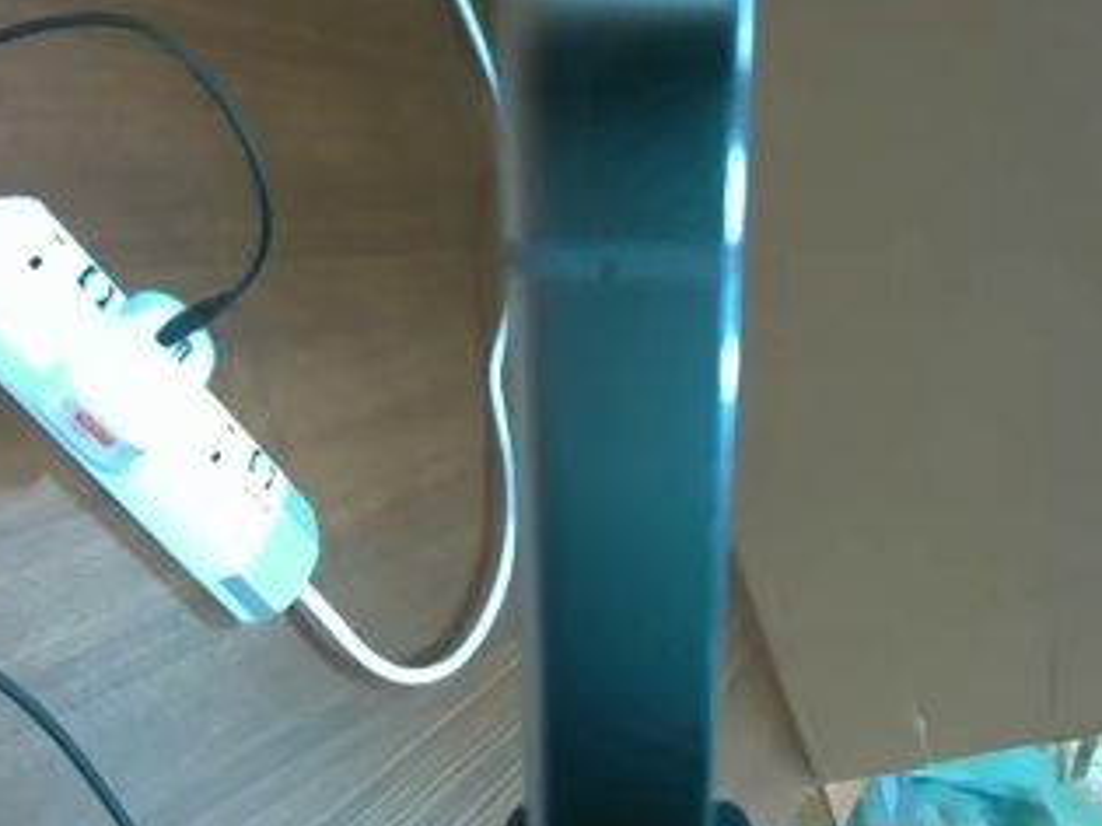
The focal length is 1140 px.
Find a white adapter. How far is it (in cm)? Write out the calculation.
Location: (8, 281)
Endpoints: (77, 456), (200, 331)
Size in the image = √((200 - 77)² + (456 - 331)²) = 175 px
True size ≈ 6.8 cm
Depth = focal length × true size / size in the image = 1140 × 6.8 / 175 = 44.3 cm
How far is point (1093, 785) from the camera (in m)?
2.315
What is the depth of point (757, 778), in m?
0.913
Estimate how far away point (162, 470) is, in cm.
47.3
